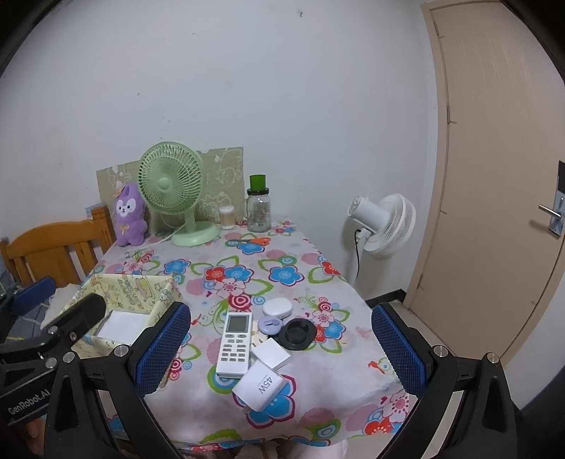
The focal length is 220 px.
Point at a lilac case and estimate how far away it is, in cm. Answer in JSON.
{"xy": [270, 324], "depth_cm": 34.6}
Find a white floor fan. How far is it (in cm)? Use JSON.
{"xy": [383, 224], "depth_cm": 79.8}
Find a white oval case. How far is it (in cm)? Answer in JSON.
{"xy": [277, 306], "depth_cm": 38.2}
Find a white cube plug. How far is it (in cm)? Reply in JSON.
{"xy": [271, 355], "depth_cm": 28.0}
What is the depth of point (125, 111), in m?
0.54
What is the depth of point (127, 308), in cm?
33.8
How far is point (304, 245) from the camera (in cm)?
64.1
